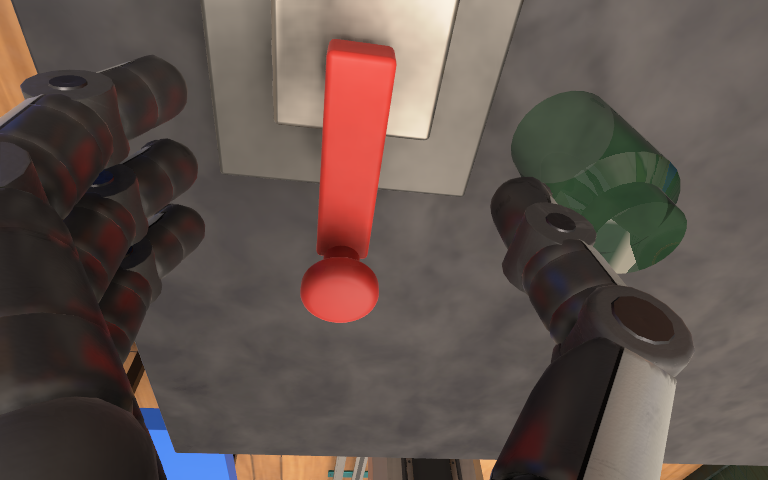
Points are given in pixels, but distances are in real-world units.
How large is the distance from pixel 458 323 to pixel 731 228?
0.17m

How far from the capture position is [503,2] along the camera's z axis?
0.492 feet

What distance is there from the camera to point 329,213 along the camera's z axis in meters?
0.15

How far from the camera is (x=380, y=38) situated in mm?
135

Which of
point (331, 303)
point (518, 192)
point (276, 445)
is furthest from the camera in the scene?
point (276, 445)

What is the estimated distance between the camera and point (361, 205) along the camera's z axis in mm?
153

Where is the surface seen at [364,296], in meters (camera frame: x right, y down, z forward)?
(-0.007, 0.020, 0.151)

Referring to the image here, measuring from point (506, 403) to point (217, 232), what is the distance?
0.880 feet

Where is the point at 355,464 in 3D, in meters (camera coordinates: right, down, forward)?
(-0.137, 1.081, 2.097)

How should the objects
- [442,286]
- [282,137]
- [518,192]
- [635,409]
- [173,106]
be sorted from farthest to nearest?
1. [442,286]
2. [282,137]
3. [518,192]
4. [173,106]
5. [635,409]

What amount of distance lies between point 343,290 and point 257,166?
74 mm

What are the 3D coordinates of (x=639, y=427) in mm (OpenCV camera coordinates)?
(42, 31, 71)

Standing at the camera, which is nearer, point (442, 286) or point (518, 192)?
point (518, 192)

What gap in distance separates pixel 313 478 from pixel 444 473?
5.532 ft

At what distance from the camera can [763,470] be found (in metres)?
2.03

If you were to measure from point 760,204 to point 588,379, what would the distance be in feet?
0.77

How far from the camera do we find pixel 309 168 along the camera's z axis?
7.43 inches

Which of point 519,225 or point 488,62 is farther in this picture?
point 488,62

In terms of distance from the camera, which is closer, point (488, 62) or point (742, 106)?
point (488, 62)

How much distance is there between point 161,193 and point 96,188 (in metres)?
0.02

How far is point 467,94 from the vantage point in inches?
6.70

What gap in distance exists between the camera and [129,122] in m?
0.10

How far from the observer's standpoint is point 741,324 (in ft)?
1.00
